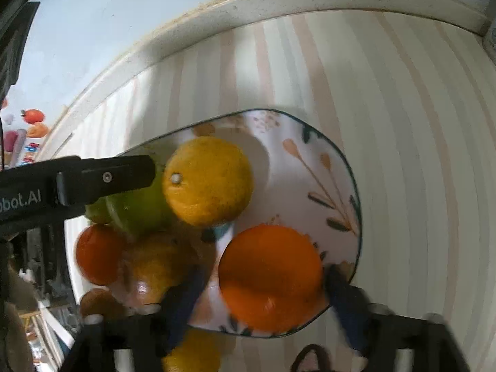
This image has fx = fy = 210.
How much is the width of the yellow citrus fruit at pixel (206, 178)?
2.1 inches
Distance of the yellow citrus fruit at pixel (206, 178) from the lens?
4.2 inches
How far off is the oval patterned plate at pixel (305, 190) from whoever took this picture?
5.5 inches
